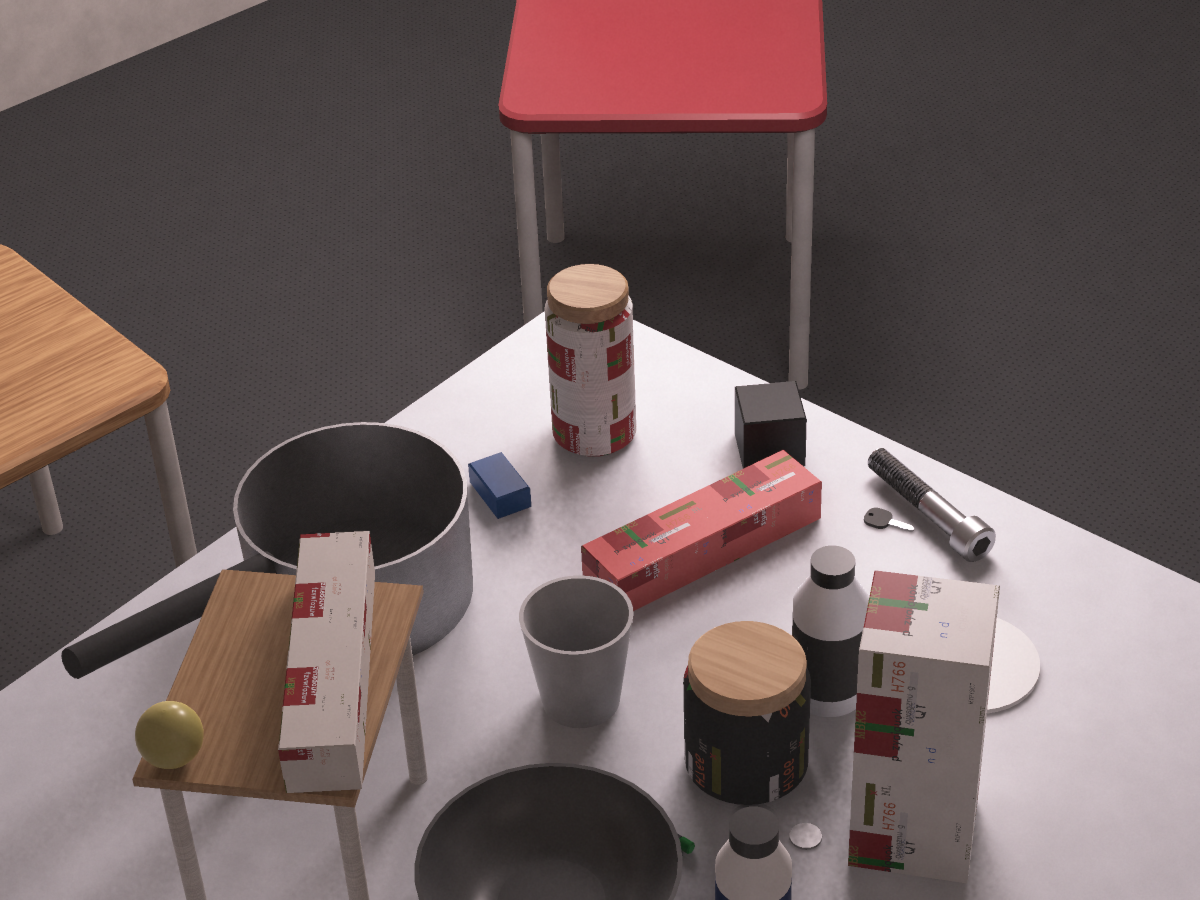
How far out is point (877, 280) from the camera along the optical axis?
3420mm

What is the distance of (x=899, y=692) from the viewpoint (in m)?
1.338

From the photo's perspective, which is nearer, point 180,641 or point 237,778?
point 237,778

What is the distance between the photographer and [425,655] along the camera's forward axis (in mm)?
1615

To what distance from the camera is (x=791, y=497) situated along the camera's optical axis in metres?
1.680

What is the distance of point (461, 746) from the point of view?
5.063 ft

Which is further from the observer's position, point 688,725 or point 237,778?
point 688,725

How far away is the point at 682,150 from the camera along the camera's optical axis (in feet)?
12.256

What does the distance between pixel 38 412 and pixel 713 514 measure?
1089 mm

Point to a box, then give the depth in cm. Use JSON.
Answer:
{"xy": [706, 529], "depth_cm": 165.3}

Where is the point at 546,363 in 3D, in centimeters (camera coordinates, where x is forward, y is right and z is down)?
(188.4, -4.5, -7.3)

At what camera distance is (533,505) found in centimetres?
174.1

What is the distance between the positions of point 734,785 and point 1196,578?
156.0 cm

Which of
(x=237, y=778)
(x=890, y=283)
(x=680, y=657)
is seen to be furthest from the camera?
(x=890, y=283)

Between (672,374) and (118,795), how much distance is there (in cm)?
60.2

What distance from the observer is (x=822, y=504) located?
1.729 meters

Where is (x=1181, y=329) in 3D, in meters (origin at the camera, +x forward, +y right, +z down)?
(3.294, 0.863, -0.179)

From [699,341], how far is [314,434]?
1.691 metres
